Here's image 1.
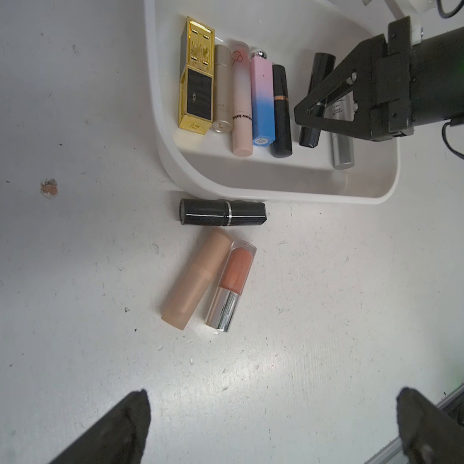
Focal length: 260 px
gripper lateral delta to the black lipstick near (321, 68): Right: 59 millimeters
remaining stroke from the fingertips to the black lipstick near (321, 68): 235 millimeters
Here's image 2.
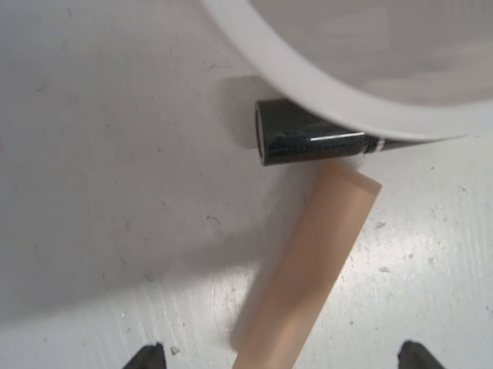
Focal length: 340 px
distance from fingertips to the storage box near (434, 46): 118 millimeters
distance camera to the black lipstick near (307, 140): 107 millimeters
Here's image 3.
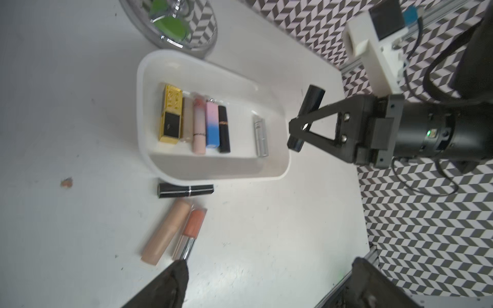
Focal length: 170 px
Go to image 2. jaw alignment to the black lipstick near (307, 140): Right: 13 millimeters, up: 45 millimeters
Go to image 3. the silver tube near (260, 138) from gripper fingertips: 301 millimeters
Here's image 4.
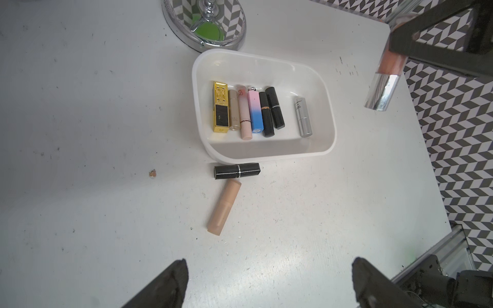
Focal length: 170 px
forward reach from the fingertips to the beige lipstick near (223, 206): 158 millimeters
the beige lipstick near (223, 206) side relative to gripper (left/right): Left
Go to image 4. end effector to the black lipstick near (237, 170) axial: 191 millimeters
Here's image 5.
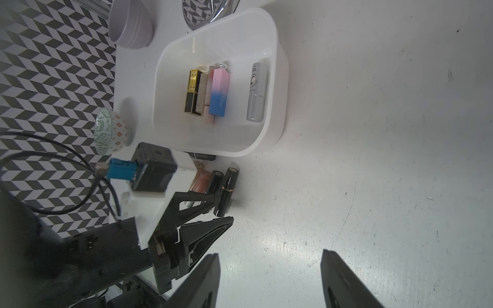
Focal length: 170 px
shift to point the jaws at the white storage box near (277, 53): Right: 18 millimeters, up: 102 millimeters
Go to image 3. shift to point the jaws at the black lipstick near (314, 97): Right: 63 millimeters, up: 63 millimeters
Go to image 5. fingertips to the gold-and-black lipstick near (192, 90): 305 millimeters
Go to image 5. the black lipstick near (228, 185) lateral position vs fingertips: Left: 50 millimeters
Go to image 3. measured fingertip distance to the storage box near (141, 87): 230 millimeters
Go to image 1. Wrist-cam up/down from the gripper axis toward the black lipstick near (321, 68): Up
